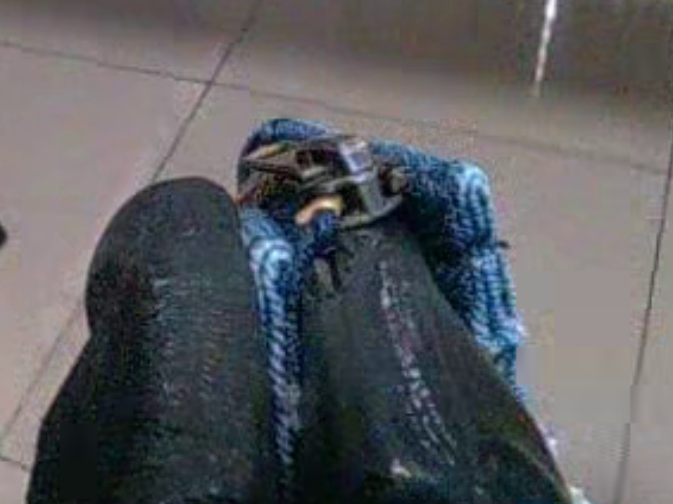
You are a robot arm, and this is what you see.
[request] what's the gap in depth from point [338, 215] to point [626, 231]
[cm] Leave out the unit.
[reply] 94.2
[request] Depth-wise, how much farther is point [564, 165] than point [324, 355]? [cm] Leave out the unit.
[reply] 100.5
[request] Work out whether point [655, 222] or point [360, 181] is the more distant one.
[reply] point [655, 222]
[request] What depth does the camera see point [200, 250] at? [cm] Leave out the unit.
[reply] 7.3
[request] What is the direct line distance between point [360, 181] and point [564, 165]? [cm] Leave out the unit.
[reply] 101.7
